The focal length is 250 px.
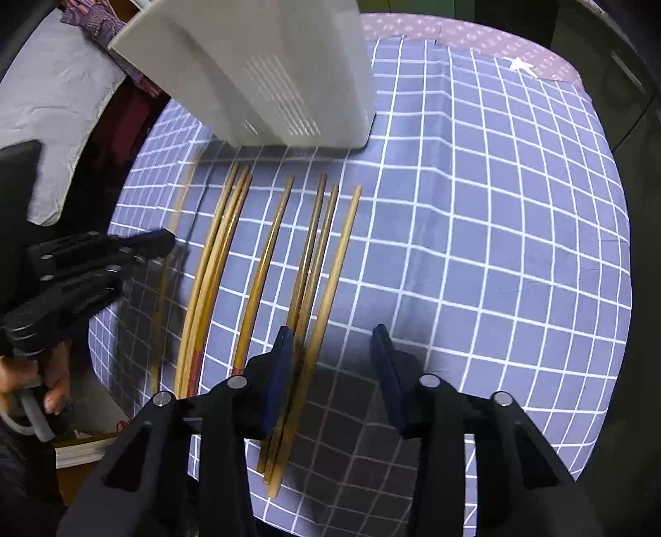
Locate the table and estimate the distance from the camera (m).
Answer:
(495, 207), 0.138 m

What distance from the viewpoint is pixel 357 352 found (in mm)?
148

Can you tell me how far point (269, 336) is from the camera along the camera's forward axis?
16.7 cm

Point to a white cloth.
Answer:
(53,103)

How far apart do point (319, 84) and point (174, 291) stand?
200 millimetres

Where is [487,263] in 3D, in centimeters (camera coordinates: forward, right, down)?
(13.5, 9.8, -0.5)

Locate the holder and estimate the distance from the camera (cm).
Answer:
[269,70], 10.1 cm

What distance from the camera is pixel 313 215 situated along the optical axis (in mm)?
169

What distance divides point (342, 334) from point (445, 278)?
0.071 m

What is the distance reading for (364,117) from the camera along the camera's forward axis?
0.143m

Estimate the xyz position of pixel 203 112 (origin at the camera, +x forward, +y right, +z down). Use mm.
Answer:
(152, -97, -124)

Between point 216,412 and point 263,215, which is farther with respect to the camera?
point 263,215

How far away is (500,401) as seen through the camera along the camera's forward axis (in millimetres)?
60

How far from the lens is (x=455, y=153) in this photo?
15.1 centimetres

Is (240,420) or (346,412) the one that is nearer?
(240,420)

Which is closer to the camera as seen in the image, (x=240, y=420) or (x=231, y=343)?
(x=240, y=420)

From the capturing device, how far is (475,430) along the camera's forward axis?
6.2 centimetres

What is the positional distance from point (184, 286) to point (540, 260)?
0.276 metres

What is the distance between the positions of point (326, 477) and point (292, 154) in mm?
246

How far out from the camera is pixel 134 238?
0.481ft
